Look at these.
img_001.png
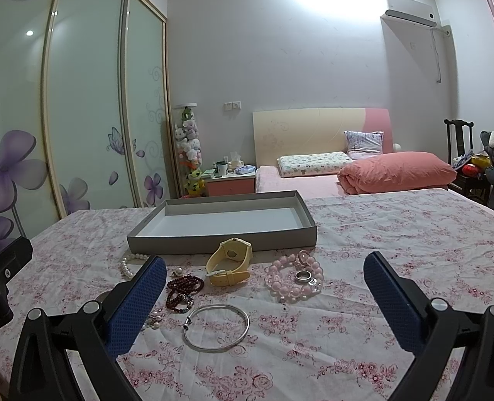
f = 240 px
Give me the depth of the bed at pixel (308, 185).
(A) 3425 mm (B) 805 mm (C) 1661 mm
(C) 1661 mm
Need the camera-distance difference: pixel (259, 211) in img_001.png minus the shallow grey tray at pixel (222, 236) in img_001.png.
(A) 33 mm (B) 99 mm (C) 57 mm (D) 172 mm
(D) 172 mm
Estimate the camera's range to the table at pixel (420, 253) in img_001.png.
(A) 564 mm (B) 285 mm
(B) 285 mm
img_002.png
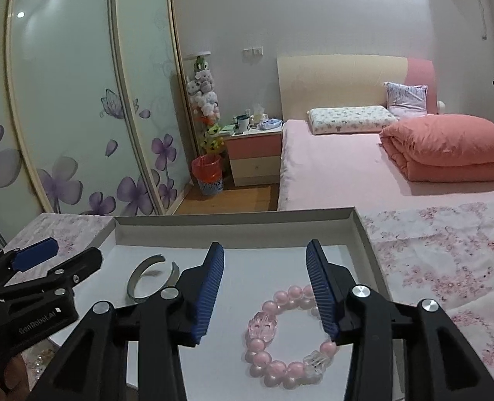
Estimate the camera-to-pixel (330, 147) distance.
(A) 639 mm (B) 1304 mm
(B) 1304 mm
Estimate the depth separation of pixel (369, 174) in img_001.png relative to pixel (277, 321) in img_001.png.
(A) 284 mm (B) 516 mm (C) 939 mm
(C) 939 mm
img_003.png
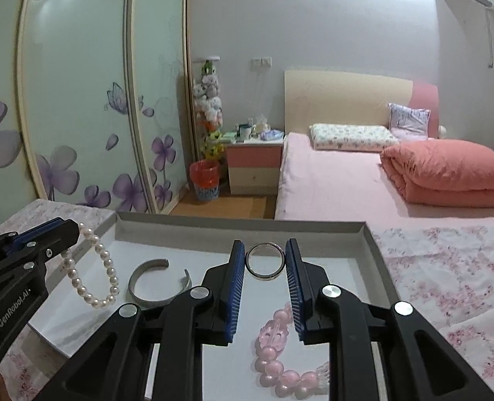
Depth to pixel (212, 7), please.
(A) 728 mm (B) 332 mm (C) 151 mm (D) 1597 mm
(D) 1597 mm
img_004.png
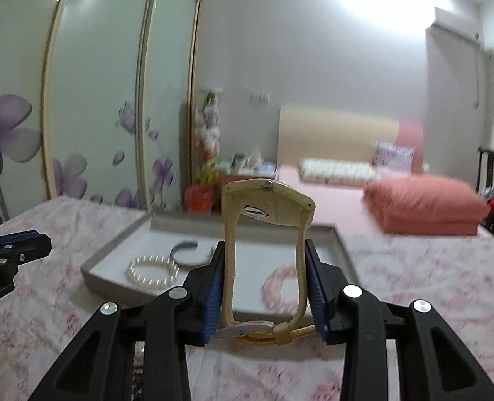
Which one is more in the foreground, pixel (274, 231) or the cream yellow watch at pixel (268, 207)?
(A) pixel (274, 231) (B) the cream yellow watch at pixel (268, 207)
(B) the cream yellow watch at pixel (268, 207)
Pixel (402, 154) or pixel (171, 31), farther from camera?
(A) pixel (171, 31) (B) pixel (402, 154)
(B) pixel (402, 154)
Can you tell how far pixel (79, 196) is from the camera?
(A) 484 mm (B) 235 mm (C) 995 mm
(C) 995 mm
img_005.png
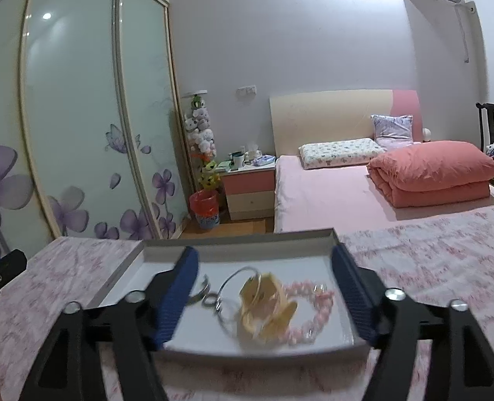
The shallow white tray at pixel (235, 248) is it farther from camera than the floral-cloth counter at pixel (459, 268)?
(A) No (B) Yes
(B) Yes
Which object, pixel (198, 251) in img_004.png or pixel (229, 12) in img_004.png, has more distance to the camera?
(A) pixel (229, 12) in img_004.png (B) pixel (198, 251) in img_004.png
(A) pixel (229, 12) in img_004.png
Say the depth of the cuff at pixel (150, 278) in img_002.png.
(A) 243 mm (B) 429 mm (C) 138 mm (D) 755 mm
(A) 243 mm
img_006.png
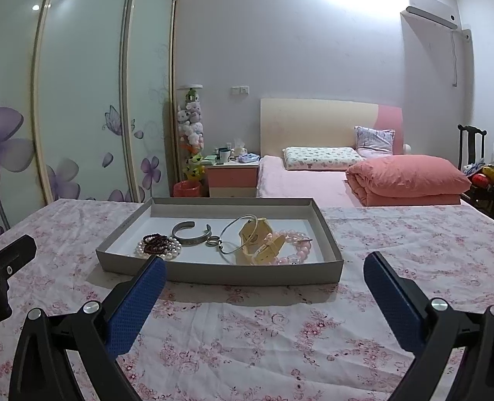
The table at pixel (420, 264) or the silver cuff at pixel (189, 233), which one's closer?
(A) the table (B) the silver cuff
(A) the table
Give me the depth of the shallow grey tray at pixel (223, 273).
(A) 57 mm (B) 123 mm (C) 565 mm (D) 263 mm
(D) 263 mm
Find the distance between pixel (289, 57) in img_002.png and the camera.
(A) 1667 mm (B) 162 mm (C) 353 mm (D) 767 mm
(A) 1667 mm
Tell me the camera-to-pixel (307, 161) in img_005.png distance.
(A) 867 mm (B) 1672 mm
(B) 1672 mm
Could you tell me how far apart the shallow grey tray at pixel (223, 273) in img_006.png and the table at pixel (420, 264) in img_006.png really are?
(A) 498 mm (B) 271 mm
(B) 271 mm
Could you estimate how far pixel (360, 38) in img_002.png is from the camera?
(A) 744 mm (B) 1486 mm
(B) 1486 mm
